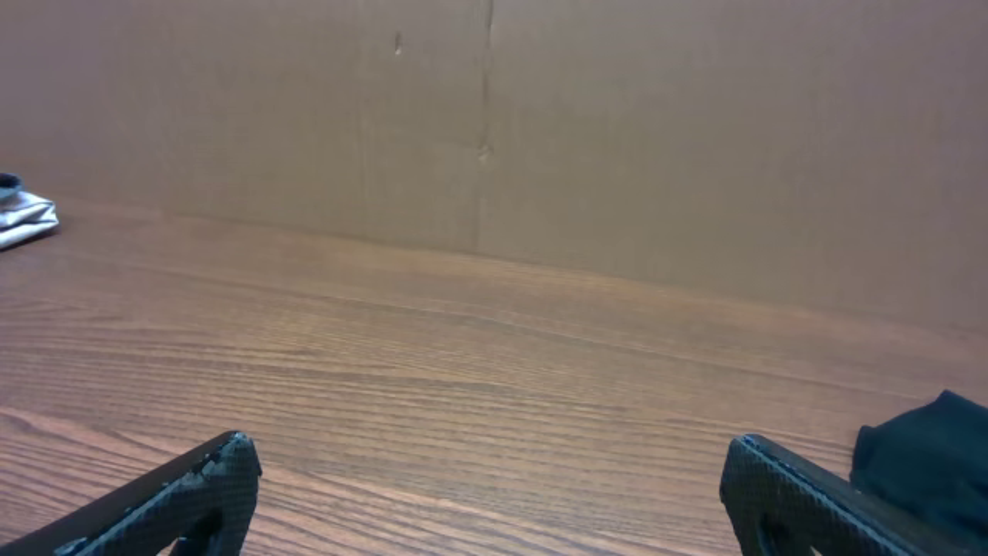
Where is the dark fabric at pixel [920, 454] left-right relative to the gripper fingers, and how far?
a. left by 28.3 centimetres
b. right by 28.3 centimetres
b
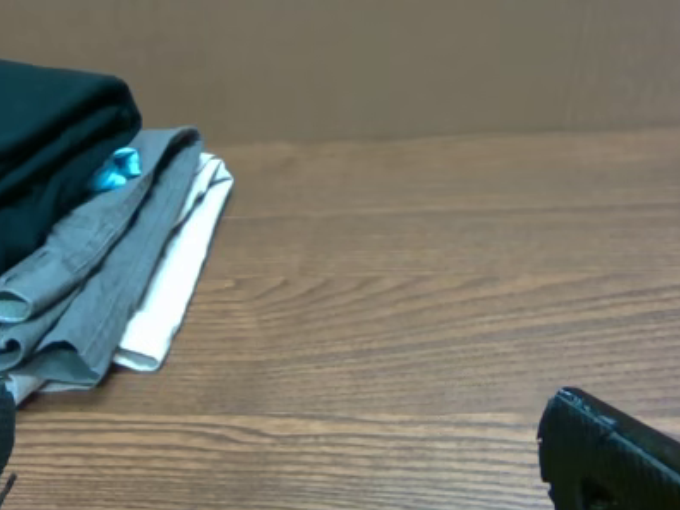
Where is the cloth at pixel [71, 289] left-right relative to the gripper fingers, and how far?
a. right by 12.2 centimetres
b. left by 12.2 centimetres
b
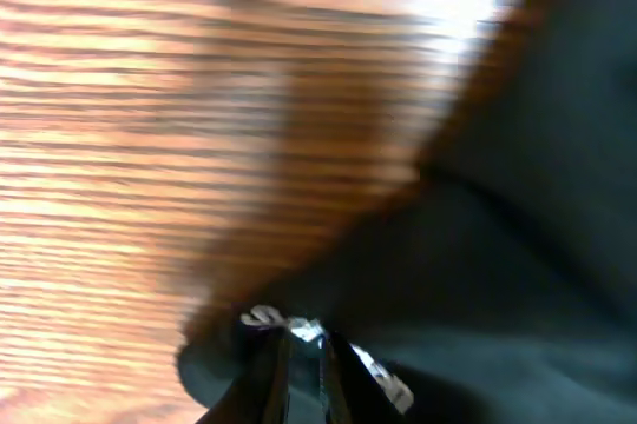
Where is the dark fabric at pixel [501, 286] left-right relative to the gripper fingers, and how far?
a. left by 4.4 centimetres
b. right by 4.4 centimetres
b
